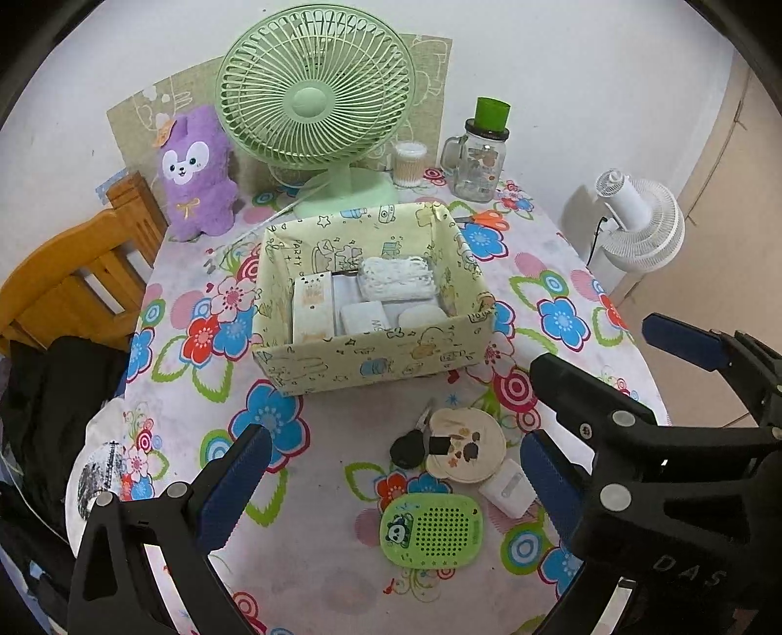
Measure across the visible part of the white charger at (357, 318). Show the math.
Real size ≈ 4.5 cm
Opposite edges: (341, 321), (385, 314)
Size in the image = √((385 - 341)² + (321 - 314)²) = 45 px
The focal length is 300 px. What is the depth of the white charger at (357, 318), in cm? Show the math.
Distance from the camera = focal length · real size / size in the image = 300 · 4.5 / 45 = 30.0 cm
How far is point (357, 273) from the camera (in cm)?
36.1
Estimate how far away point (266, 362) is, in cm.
21.8
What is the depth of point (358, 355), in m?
0.230
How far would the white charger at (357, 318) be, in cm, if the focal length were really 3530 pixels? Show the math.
Distance from the camera = focal length · real size / size in the image = 3530 · 4.5 / 45 = 353.0 cm
